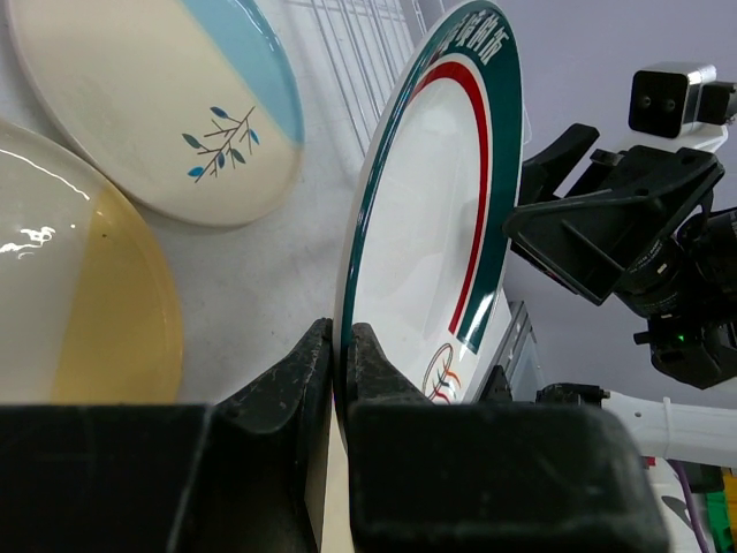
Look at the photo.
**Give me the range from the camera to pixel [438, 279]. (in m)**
0.229 m

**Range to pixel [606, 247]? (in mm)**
252 mm

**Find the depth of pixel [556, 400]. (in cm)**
54.6 cm

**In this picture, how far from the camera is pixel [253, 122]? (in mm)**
344 mm

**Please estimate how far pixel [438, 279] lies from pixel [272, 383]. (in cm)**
15.1 cm

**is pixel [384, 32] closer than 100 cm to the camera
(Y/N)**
Y

